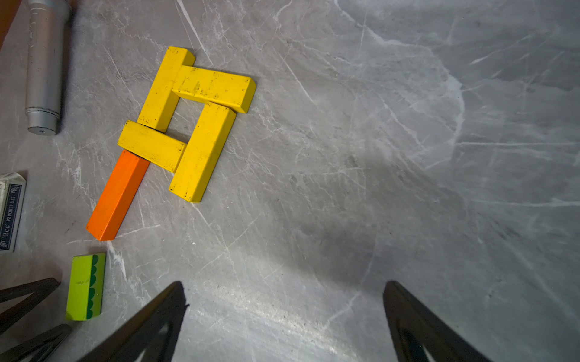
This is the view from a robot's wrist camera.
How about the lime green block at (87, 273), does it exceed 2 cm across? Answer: Yes.
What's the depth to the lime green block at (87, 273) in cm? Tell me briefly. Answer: The camera is separated from the lime green block at (87, 273) by 20.8 cm.
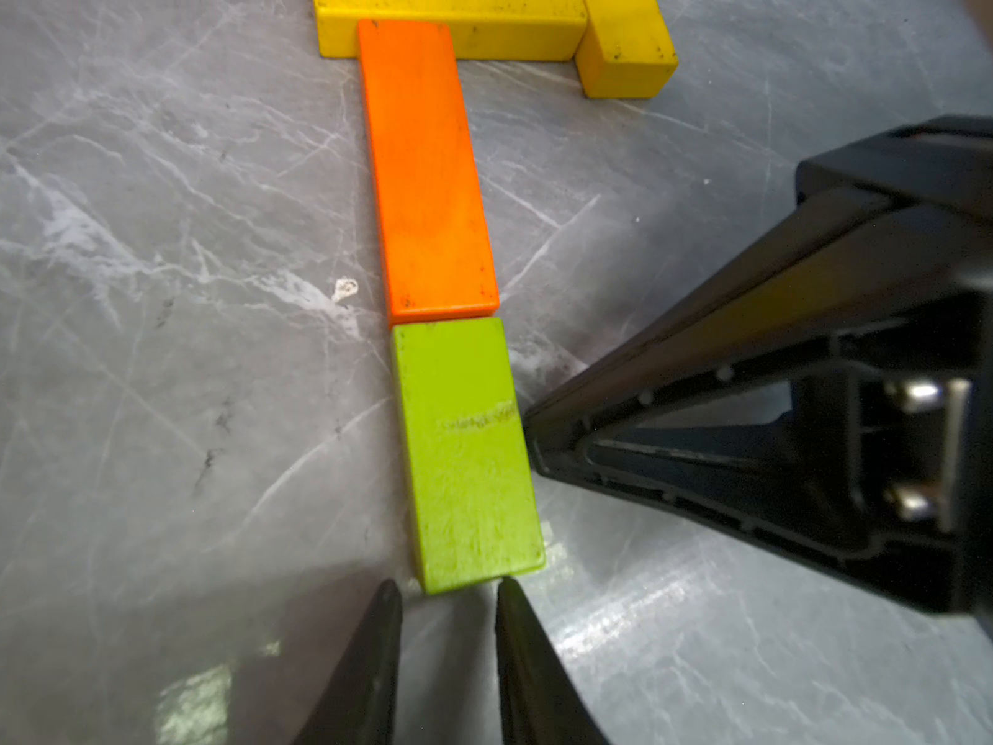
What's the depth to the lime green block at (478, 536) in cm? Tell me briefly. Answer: The camera is separated from the lime green block at (478, 536) by 9.5 cm.
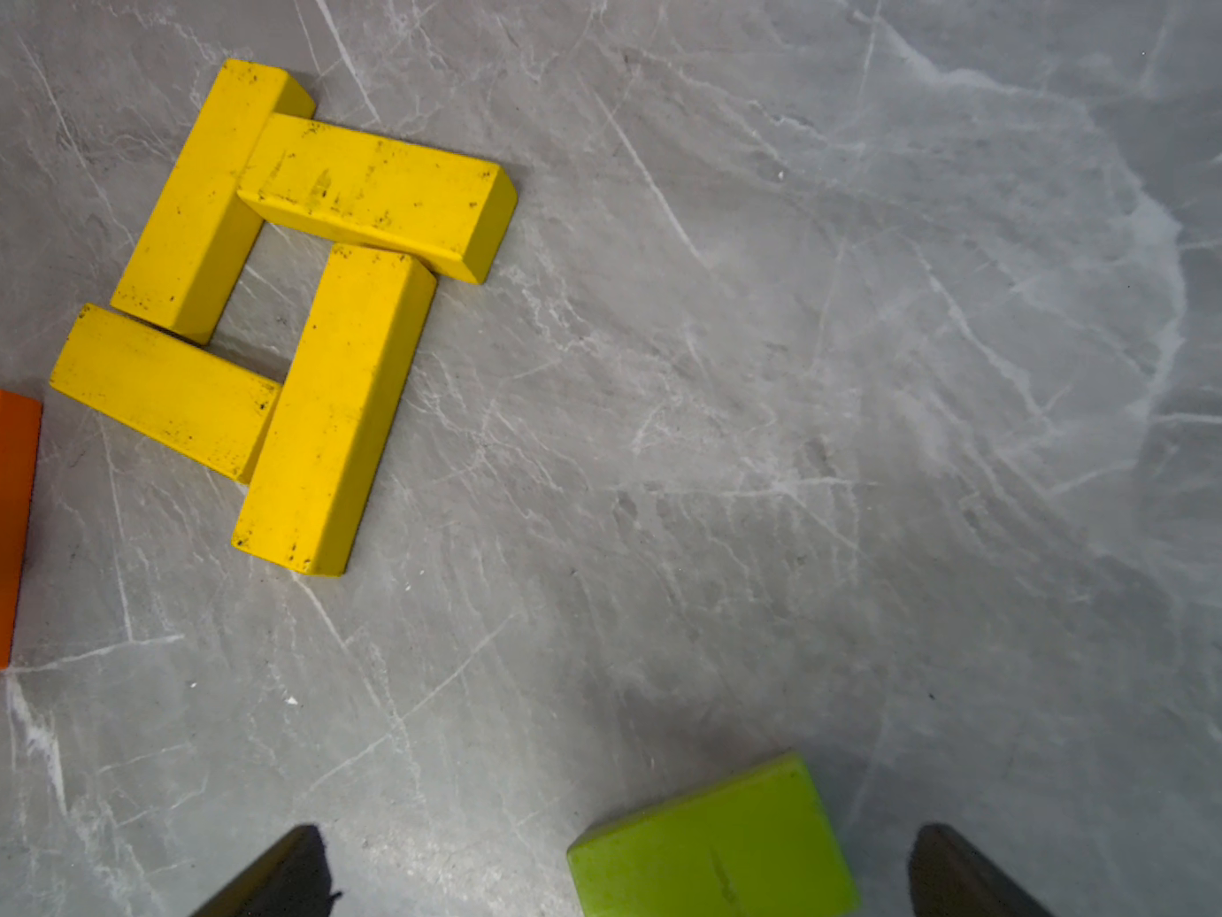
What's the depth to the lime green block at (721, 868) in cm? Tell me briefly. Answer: The camera is separated from the lime green block at (721, 868) by 13.0 cm.
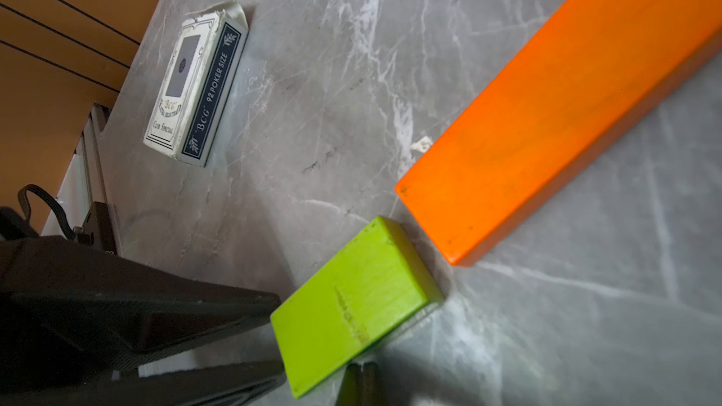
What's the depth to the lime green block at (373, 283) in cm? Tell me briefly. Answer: The camera is separated from the lime green block at (373, 283) by 9.0 cm.
